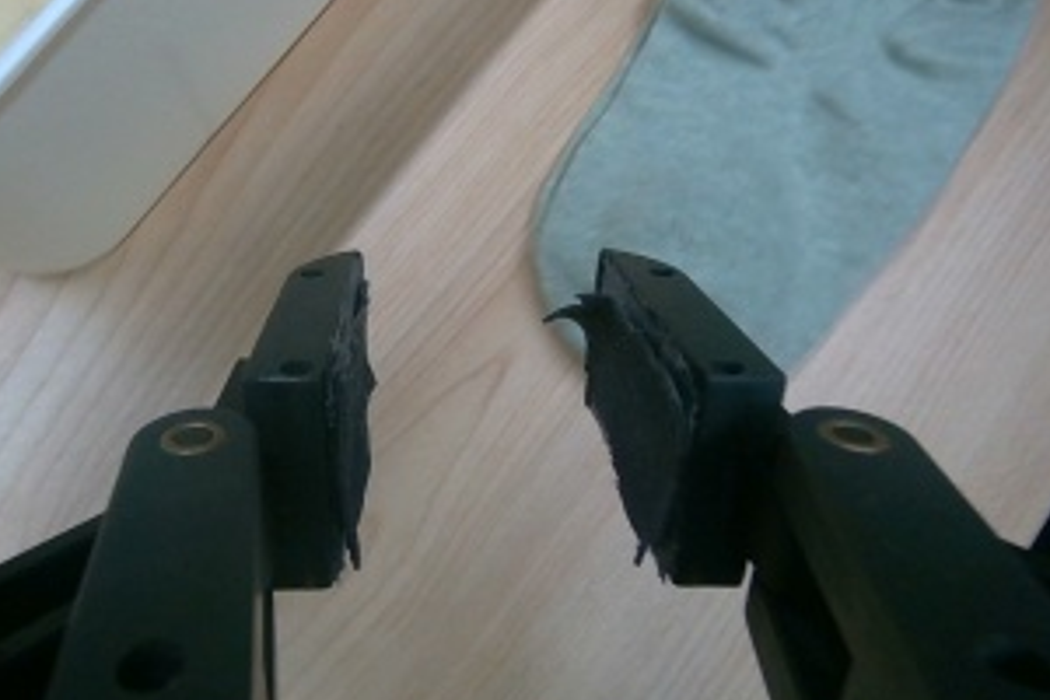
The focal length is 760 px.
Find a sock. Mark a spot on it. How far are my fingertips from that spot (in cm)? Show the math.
Where the fingertips would meet: pixel (496, 369), depth ~ 11.2 cm
Sock: pixel (757, 159), depth ~ 19.0 cm
Ahead = object depth - fingertip depth = 19.0 - 11.2 = 7.8 cm
Right of the fingertips ~ 7.3 cm
Down from the fingertips ~ -4.8 cm
Straight-line distance = sqrt(ahead**2 + right**2 + down**2) = sqrt(7.8**2 + 7.3**2 + (-4.8)**2) = 11.7 cm
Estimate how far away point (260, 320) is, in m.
0.183
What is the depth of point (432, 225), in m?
0.188
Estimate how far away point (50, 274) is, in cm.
18.4
